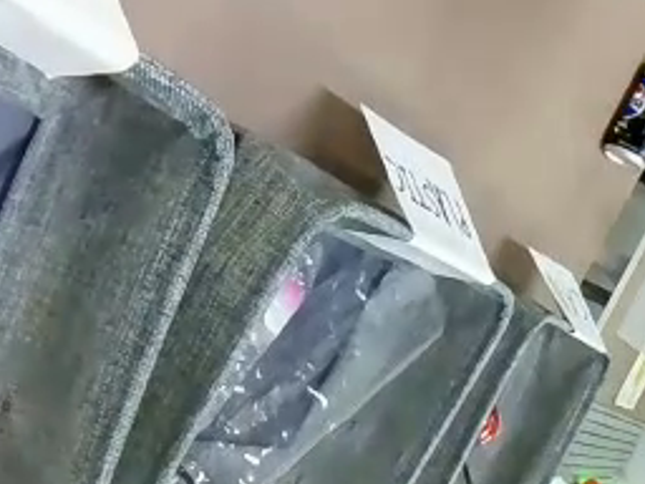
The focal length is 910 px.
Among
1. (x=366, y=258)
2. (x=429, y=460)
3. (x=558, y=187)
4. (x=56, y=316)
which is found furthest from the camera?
(x=558, y=187)

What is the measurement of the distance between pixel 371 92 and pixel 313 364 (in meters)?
0.19

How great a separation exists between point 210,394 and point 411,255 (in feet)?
0.57

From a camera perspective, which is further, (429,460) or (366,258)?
(429,460)

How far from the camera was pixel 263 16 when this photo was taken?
488 millimetres

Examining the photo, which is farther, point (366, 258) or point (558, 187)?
point (558, 187)

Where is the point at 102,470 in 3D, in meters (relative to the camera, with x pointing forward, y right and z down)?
(0.368, -0.094, 0.093)

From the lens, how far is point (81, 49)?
0.31 meters

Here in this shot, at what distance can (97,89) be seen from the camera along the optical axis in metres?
0.40

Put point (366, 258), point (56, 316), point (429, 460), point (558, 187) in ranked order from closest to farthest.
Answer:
point (56, 316), point (366, 258), point (429, 460), point (558, 187)

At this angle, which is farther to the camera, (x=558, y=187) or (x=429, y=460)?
(x=558, y=187)

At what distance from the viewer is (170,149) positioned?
1.270 feet

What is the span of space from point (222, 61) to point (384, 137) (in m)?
0.12

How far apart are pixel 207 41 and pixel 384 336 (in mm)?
285

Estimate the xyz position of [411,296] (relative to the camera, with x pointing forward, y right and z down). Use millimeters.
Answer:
(656, 64, 39)

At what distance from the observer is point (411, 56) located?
0.61m

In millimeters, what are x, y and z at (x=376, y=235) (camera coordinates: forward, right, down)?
(505, 30, -4)

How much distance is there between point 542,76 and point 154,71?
51.5 cm

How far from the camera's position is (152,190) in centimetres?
38.9

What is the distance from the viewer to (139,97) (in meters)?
0.36

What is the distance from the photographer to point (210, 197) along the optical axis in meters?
0.37

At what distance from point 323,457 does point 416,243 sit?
0.792 feet

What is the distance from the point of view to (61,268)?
409mm
